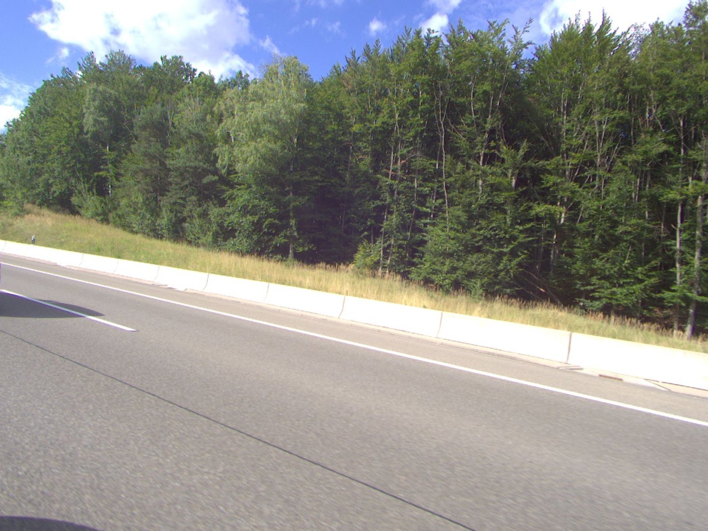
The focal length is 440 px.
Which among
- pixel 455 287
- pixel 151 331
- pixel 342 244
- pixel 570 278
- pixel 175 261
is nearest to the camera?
pixel 151 331

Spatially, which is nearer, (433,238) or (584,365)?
(584,365)

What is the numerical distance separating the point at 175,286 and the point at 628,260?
29525 millimetres

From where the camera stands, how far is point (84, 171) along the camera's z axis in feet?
194

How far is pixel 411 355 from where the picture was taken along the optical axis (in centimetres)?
937

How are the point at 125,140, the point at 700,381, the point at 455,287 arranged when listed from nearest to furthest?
1. the point at 700,381
2. the point at 455,287
3. the point at 125,140

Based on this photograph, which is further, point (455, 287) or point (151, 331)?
point (455, 287)

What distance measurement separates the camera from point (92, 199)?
177 ft

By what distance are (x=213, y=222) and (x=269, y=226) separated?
633 cm

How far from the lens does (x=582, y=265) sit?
31654 mm

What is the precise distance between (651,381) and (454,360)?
15.0 ft

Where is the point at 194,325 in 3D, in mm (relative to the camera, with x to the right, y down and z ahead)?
(-3597, 1290, 9872)

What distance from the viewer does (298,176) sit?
34810 mm

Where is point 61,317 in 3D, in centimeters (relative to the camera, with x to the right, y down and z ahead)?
(-565, 97, 853)

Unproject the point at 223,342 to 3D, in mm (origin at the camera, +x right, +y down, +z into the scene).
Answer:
(-2410, 1375, 8110)

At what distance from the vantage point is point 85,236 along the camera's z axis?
34.8 metres

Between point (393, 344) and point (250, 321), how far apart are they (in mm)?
3853

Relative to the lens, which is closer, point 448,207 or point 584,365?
point 584,365

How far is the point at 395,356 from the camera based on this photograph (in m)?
9.02

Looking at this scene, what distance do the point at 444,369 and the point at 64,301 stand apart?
932cm

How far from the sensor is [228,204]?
36896mm

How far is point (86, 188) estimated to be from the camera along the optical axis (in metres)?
53.8

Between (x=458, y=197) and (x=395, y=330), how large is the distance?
21334 millimetres
